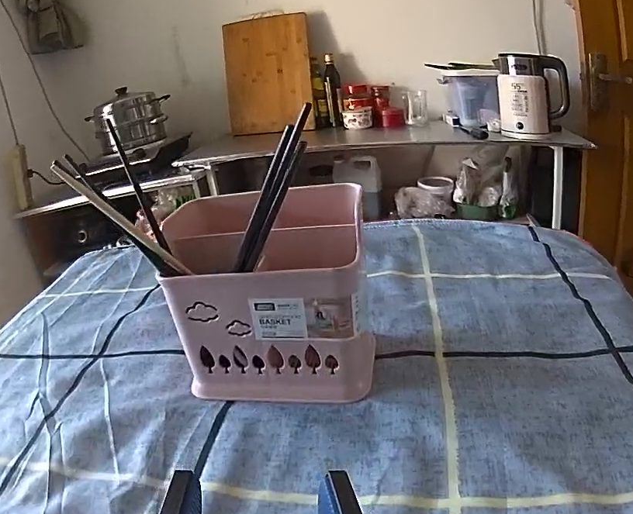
camera depth of point column 319, row 18 (cm)	158
farther object (point column 361, row 5 | point column 38, row 369)	point column 361, row 5
range to point column 107, row 324 (cm)	50
farthest of point column 477, row 229 and point column 326, row 509	point column 477, row 229
viewer distance to point column 448, row 403 (cm)	32
